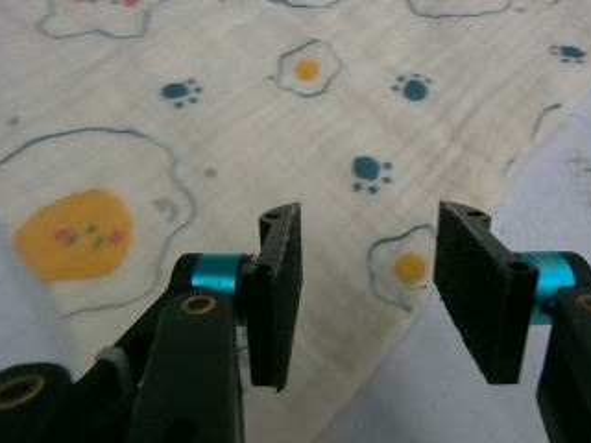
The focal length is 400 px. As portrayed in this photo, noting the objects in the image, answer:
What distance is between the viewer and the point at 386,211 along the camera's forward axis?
135 mm

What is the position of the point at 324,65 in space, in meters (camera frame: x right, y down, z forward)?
(0.012, -0.066, 0.169)

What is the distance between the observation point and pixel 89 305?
4.93 inches

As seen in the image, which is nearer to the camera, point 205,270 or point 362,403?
point 205,270

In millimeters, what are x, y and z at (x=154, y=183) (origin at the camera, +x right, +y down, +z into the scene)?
(-49, -13, 145)

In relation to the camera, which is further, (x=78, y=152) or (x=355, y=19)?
(x=355, y=19)

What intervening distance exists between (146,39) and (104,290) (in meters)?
0.114

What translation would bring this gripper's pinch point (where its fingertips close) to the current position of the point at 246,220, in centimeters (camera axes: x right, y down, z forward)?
(-3.4, -0.7, 2.5)

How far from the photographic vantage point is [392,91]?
161mm

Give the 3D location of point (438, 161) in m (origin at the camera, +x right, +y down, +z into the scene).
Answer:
(0.053, -0.022, 0.144)

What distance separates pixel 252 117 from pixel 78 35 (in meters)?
0.092

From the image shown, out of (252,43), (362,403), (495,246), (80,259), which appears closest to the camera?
(495,246)

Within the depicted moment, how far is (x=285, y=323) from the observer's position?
0.080 metres

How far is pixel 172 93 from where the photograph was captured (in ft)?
0.541

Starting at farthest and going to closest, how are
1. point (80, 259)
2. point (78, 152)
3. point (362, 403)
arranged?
point (78, 152) > point (80, 259) > point (362, 403)

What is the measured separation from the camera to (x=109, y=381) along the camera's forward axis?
0.063 metres

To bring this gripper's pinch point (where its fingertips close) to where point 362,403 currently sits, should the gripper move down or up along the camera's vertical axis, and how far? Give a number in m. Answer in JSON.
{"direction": "down", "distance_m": 0.043}

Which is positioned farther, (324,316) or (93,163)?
(93,163)

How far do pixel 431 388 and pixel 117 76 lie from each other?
0.542ft

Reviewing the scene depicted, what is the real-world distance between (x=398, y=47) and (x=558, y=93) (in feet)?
0.229

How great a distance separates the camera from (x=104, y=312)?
0.407ft

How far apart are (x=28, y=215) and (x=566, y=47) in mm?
225

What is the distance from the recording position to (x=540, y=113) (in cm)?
15.2

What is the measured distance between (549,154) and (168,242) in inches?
5.52

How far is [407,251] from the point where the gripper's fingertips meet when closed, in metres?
0.025

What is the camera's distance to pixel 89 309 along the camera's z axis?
125 millimetres

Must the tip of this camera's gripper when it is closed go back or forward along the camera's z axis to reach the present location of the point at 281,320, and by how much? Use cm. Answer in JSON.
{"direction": "back", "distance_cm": 3.4}
